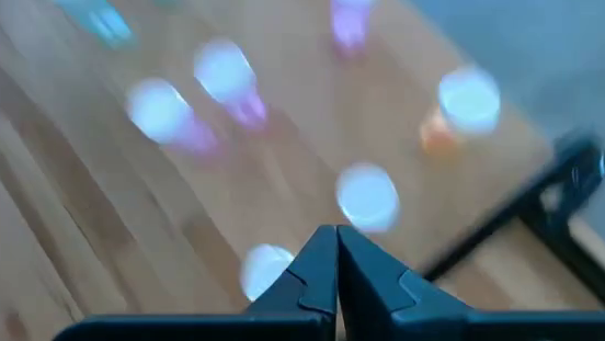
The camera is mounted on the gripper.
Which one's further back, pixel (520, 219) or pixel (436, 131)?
It would be pixel (520, 219).

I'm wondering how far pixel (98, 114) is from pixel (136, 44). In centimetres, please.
My estimate is 19.6 cm.

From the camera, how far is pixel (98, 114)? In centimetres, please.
Roughly 41.0 cm.

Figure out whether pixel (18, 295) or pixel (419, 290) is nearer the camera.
Pixel (419, 290) is closest.

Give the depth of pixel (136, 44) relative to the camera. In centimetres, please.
25.5 cm.

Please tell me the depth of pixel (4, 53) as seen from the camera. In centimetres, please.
Pixel (4, 53) sits about 43.7 cm away.

